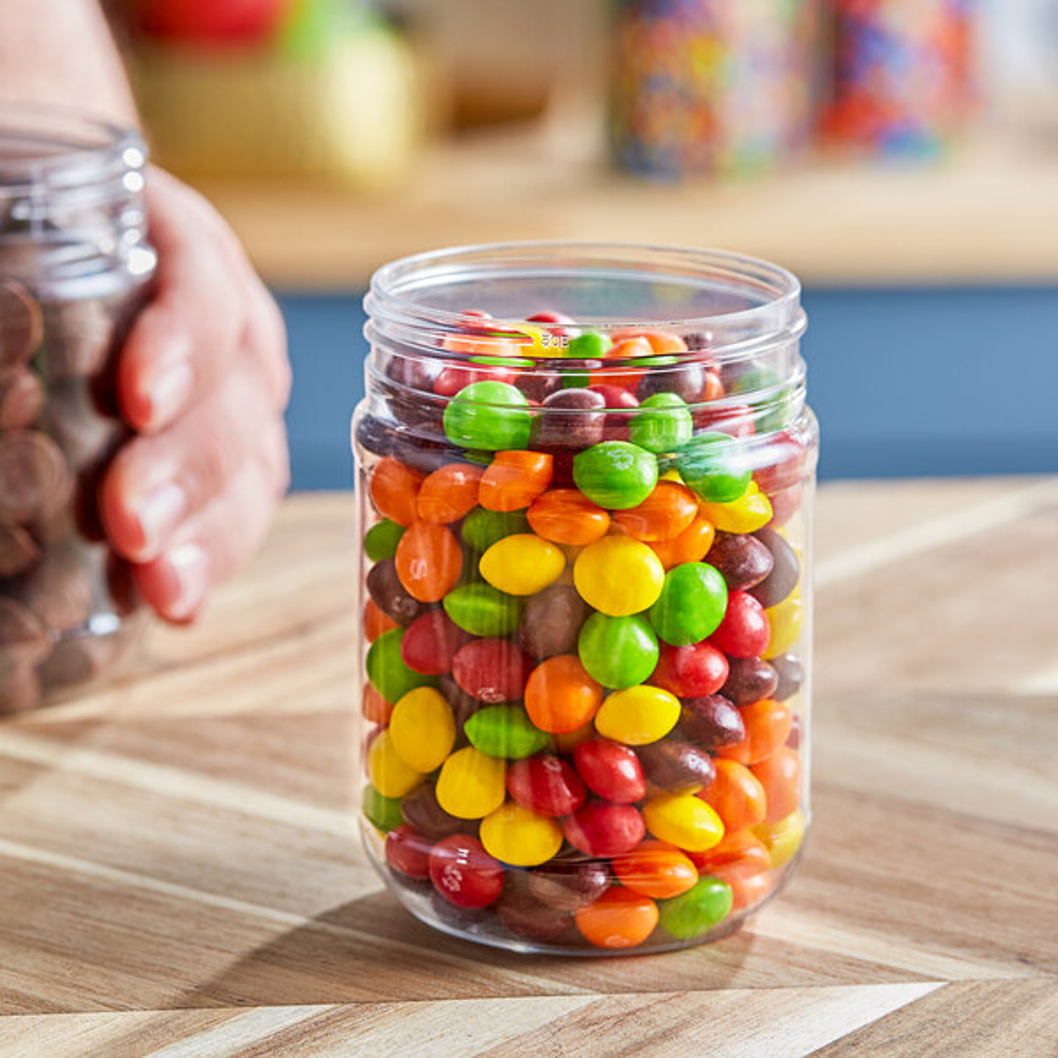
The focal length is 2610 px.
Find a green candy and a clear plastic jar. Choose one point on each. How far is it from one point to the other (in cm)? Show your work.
Green candy: at (489, 417), depth ≈ 39.4 cm
Clear plastic jar: at (586, 593), depth ≈ 39.1 cm
Offset across the image ≈ 3.0 cm
Depth offset = 39.4 - 39.1 = 0.3 cm
Total distance = √(offset across the image² + depth offset²) = √(3.0² + 0.3²) = 3.0 cm
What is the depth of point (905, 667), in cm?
53.1
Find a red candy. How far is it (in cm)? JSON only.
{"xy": [464, 871], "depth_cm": 40.7}
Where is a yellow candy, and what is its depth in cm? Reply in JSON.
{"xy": [522, 563], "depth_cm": 39.2}
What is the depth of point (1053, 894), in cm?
43.6
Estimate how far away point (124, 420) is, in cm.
51.0
